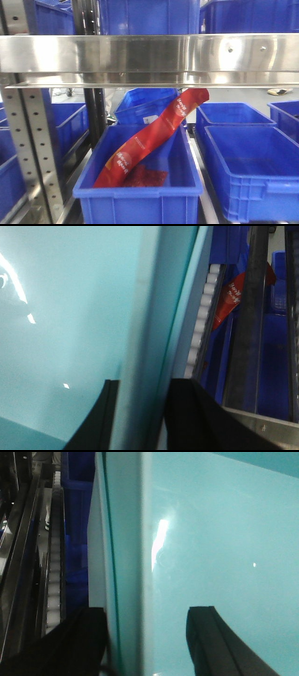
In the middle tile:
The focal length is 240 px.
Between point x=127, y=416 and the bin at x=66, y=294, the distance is 14.3 cm.
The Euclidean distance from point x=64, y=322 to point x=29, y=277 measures 5.2 cm.
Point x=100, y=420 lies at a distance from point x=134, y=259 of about 13.9 cm.
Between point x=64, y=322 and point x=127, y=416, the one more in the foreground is point x=127, y=416.
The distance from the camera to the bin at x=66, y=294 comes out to 19.2 cm.
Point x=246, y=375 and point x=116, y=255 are 25.4 cm apart.
